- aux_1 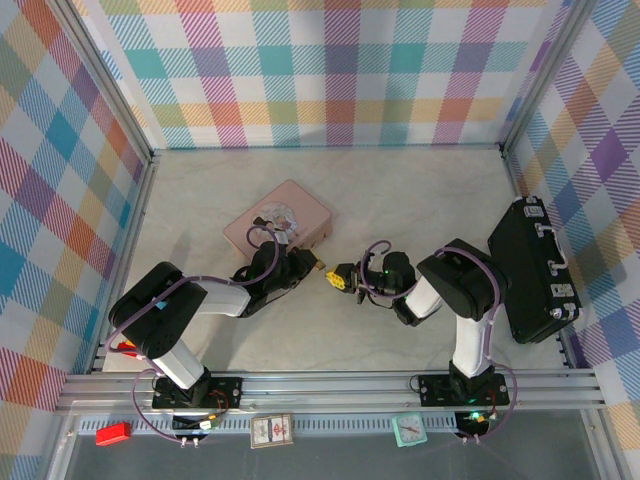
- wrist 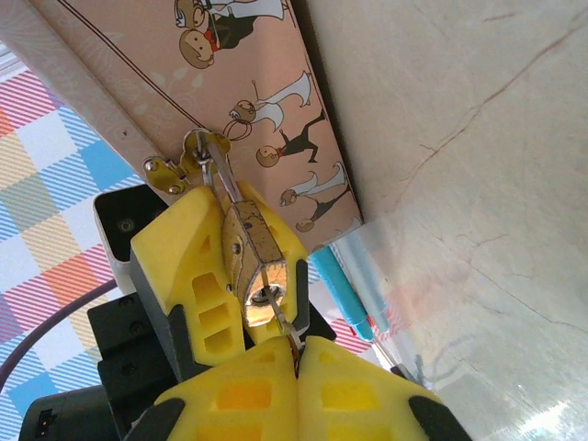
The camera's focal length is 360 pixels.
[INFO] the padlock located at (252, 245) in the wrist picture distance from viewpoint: 3.7 inches.
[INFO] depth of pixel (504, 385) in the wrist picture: 5.4 inches.
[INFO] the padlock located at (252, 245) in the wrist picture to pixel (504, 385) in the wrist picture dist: 4.6 inches.
